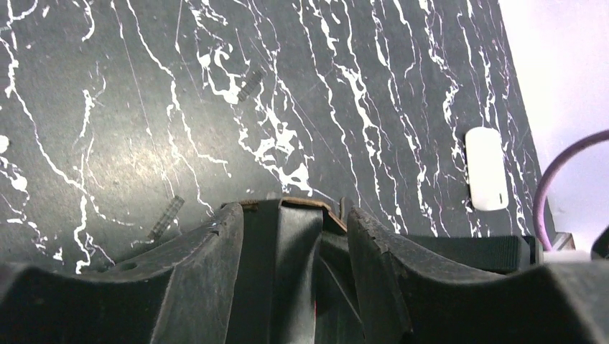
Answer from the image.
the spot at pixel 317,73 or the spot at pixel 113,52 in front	The spot at pixel 113,52
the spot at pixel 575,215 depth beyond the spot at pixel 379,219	23.8 cm
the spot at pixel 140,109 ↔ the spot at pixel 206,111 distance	4.2 cm
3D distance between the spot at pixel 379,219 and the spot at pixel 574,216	47.4 cm
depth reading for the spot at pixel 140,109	19.3 cm
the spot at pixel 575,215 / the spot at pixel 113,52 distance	70.8 cm
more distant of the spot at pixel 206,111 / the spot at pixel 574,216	The spot at pixel 574,216
